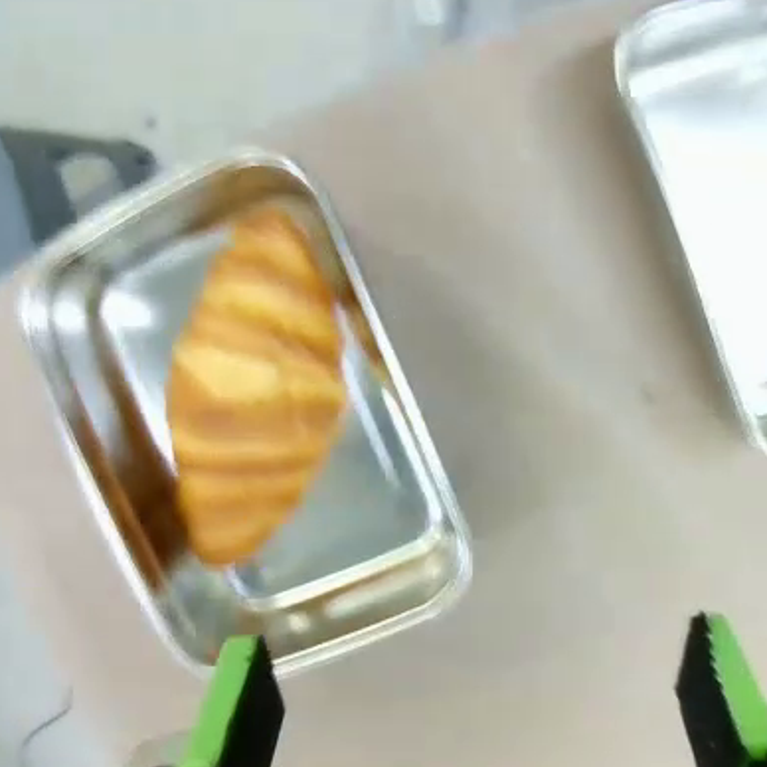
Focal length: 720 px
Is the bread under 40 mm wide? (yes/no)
no
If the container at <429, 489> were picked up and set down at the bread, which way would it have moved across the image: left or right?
left
